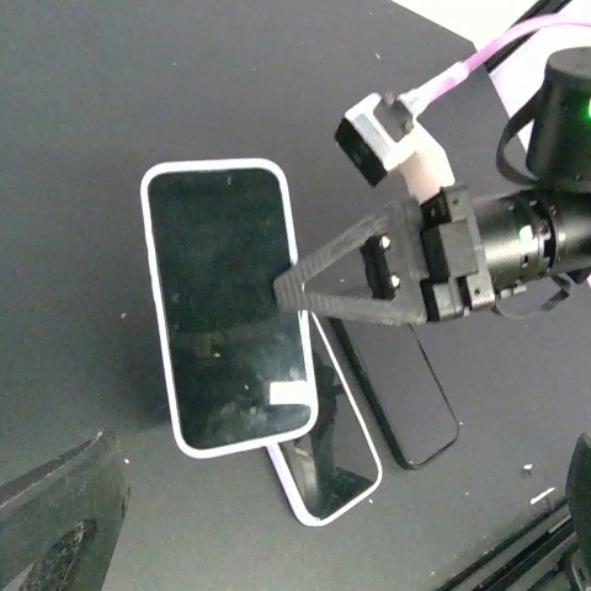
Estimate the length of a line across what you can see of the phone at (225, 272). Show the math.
Actual size ≈ 15.2 cm
Endpoints: (209, 160), (251, 449)
Apparent size = √((251 - 209)² + (449 - 160)²) = 292 px
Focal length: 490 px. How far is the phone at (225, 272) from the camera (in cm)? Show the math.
Depth = focal length × actual size / apparent size = 490 × 15.2 / 292 = 25.5 cm
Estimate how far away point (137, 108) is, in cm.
36.2
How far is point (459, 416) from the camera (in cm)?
44.3
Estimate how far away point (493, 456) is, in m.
0.450
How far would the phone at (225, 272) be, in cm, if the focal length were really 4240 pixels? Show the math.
Depth = focal length × actual size / apparent size = 4240 × 15.2 / 292 = 220.7 cm
